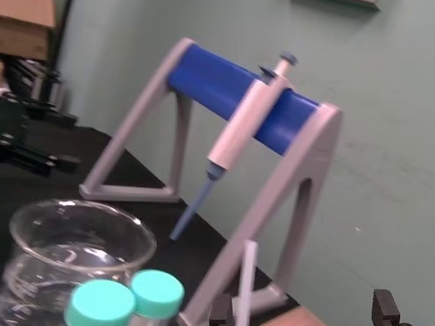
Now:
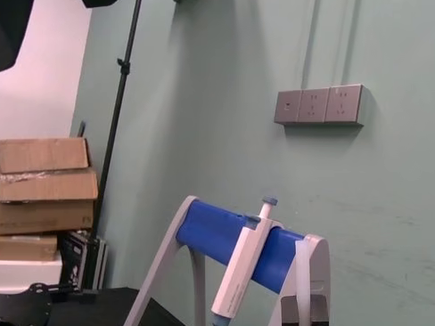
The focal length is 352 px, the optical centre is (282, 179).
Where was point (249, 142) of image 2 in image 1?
[246, 0]
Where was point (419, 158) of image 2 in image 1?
[428, 60]
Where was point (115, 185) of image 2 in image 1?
[76, 17]
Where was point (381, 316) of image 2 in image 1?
[344, 203]
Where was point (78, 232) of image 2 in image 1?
[28, 61]
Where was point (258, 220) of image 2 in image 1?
[275, 76]
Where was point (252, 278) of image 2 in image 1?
[254, 136]
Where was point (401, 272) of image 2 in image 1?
[376, 167]
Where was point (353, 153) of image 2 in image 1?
[361, 39]
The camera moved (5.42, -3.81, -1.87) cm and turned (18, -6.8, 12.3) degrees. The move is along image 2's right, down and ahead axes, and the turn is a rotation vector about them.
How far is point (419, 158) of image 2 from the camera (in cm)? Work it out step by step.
Match in image 1: (428, 60)
Lens distortion: small
Without the rotation = (428, 60) rotated by (-18, 6.8, -12.3) degrees = (450, 139)
Shift in x = 450 - 419 = 31 px
Pixels from centre = 450 - 282 = 168 px
Depth = (focal length * move right - pixels from centre * move ahead) / shift = (352 * 5.42 - 168 * (-1.87)) / 31 = (1907.84 - (-314.16)) / 31 = 2222 / 31 = 71.7 cm
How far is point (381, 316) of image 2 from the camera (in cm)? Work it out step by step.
Match in image 1: (344, 203)
Lens distortion: small
Without the rotation = (344, 203) rotated by (-18, 6.8, -12.3) degrees = (411, 302)
Shift in x = 411 - 381 = 30 px
Pixels from centre = 411 - 282 = 129 px
Depth = (focal length * move right - pixels from centre * move ahead) / shift = (352 * 5.42 - 129 * (-1.87)) / 30 = (1907.84 - (-241.23)) / 30 = 2149.07 / 30 = 71.6 cm
